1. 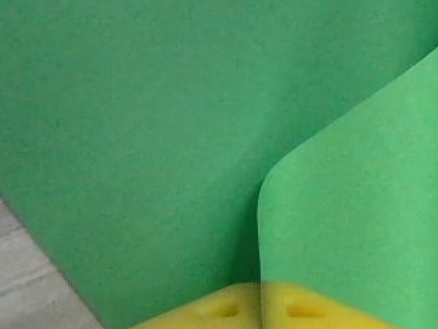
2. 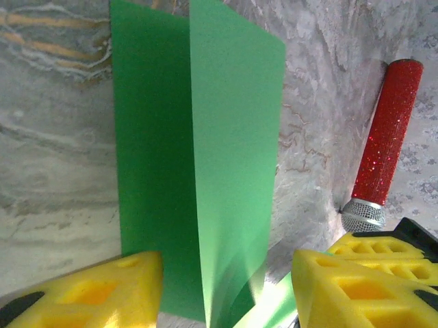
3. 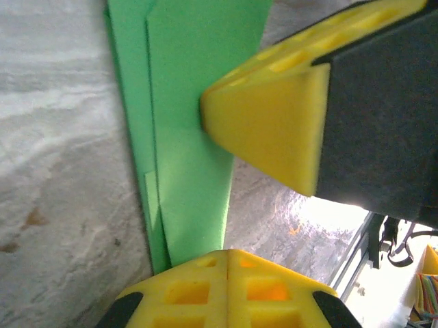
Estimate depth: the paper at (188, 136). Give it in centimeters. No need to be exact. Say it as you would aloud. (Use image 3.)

Eight centimetres

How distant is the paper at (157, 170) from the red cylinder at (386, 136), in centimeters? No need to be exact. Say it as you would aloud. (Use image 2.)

Thirty-two centimetres

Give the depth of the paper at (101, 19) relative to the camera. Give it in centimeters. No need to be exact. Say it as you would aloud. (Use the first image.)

Nine centimetres

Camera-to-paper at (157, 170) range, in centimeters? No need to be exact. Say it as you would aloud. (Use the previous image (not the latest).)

Ten centimetres

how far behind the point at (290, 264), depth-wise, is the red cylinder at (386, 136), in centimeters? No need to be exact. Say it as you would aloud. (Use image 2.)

Eight centimetres

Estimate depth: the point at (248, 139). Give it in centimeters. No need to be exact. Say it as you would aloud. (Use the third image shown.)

Eight centimetres

